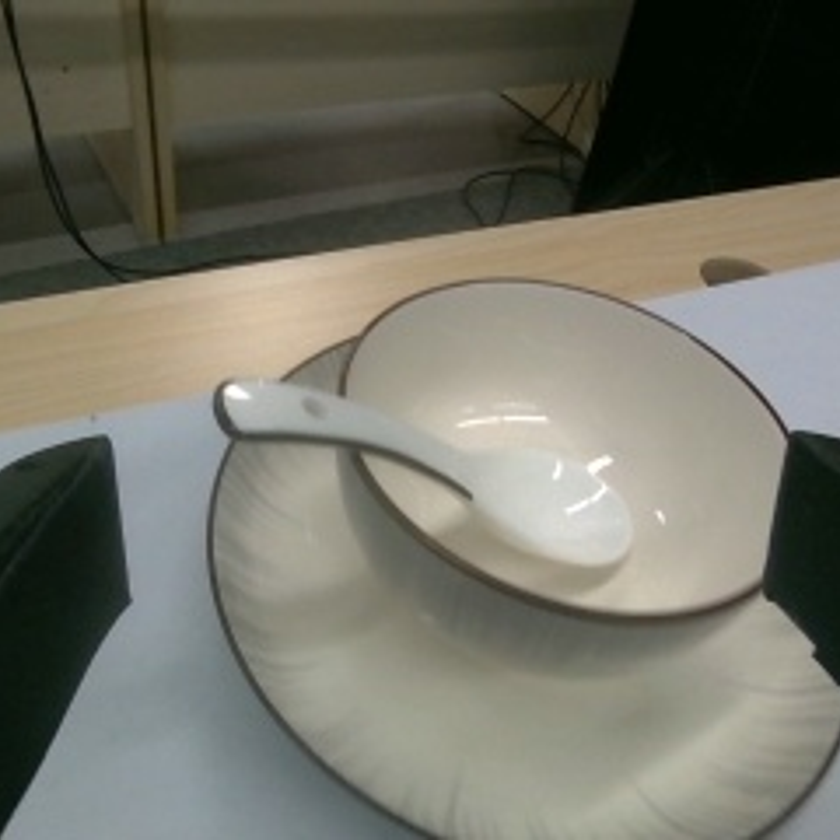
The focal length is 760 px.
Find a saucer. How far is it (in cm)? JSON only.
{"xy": [673, 743], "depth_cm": 20.2}
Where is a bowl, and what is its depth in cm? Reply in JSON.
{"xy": [512, 362], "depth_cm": 23.3}
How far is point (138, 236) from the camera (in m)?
1.515
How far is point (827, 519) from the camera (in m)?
0.087
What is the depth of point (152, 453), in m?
0.258
